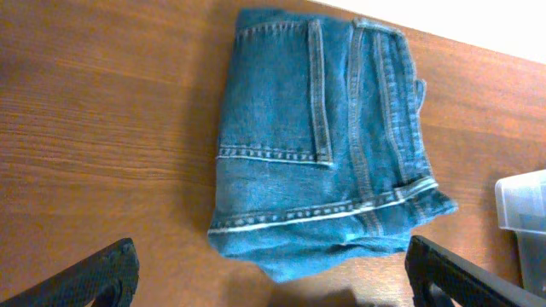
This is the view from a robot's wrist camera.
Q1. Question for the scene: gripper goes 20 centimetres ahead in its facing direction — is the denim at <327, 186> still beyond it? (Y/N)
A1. N

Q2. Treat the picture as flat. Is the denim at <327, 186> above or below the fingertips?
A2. The denim at <327, 186> appears above the fingertips in the picture.

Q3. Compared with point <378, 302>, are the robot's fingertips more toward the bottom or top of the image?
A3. The robot's fingertips are closer to the top edge than point <378, 302>.

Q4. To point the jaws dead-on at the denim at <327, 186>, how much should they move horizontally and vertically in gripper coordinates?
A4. The in-plane displacement from the gripper axis to the denim at <327, 186> amounts to 49 millimetres right and 64 millimetres down.

